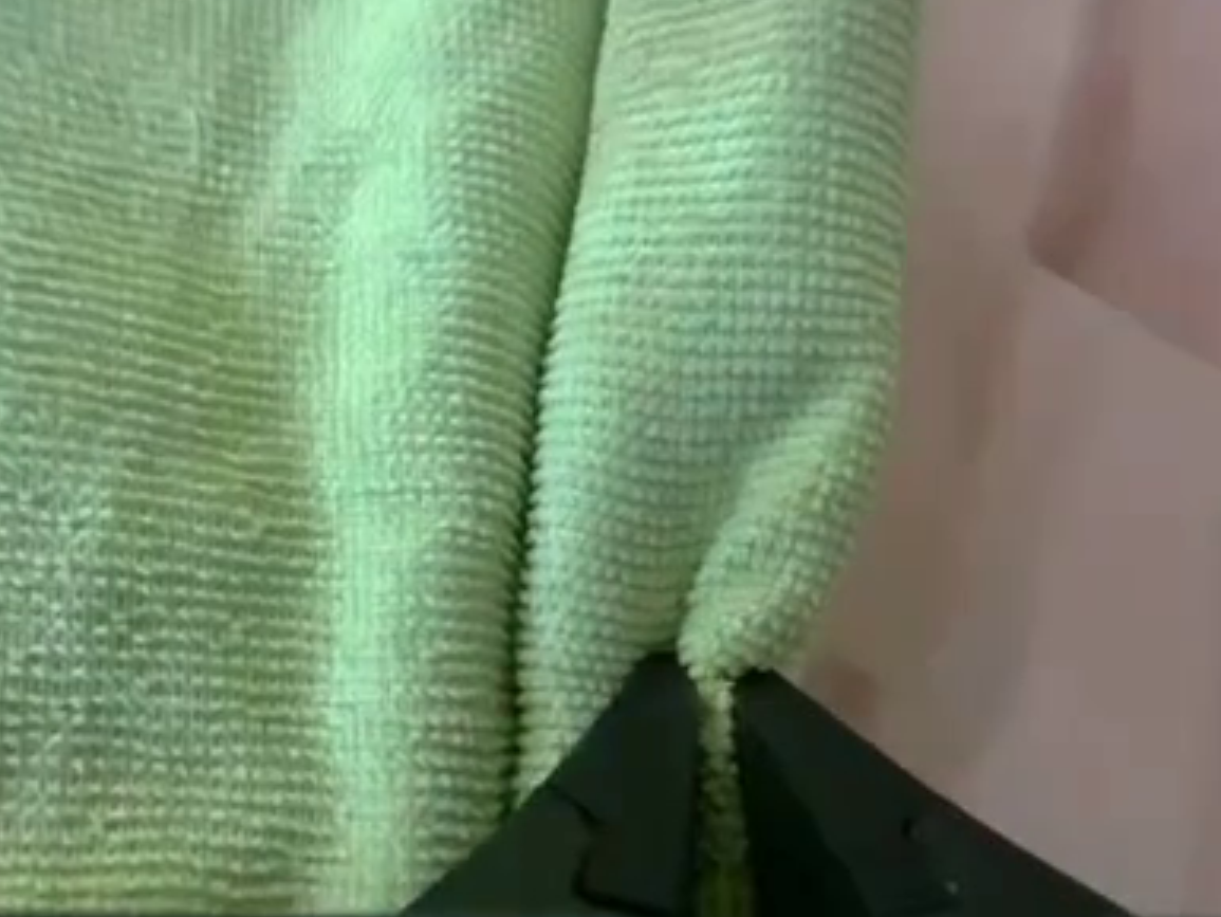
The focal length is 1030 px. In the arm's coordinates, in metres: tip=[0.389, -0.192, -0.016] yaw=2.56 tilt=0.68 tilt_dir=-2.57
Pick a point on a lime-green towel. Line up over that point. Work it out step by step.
Lime-green towel: at (252, 318)
Spot straight below the gripper: (725, 715)
Gap right in the image ≈ -0.051 m
Gap up in the image ≈ 0.035 m
Image right, in the arm's axes = (cos(yaw), sin(yaw)) = (cos(2.56), sin(2.56)) = (-0.836, 0.549)
Image up, in the arm's axes = (-sin(yaw), cos(yaw)) = (-0.549, -0.836)
Move = gap right × image right + gap up × image up = -0.051 × (-0.836, 0.549) + 0.035 × (-0.549, -0.836) = (0.023, -0.057) m
New position = tip + move = (0.389, -0.192) + (0.023, -0.057) = (0.412, -0.249) m
Length of the move = √(0.023² + (-0.057)²) = 0.061 m
Lined up to begin with (within 0.02 m)? 0.061 ≥ 0.02, so no
